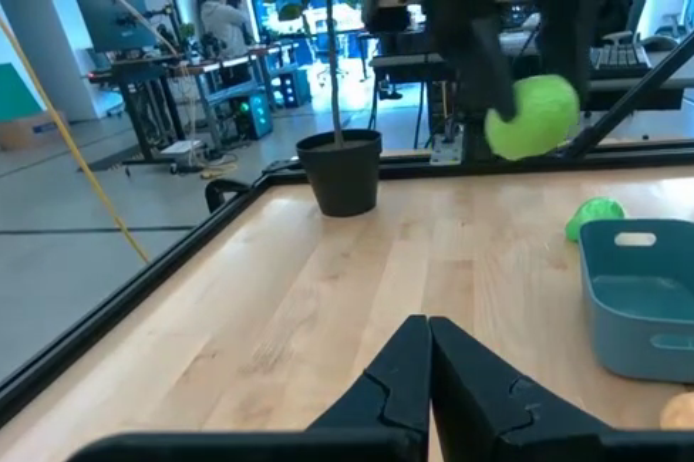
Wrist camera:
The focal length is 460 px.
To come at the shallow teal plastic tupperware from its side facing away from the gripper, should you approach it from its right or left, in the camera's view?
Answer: right
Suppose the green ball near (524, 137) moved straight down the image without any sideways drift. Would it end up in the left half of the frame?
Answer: no
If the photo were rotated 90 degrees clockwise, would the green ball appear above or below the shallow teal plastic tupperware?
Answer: above
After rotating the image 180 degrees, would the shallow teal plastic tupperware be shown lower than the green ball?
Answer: no
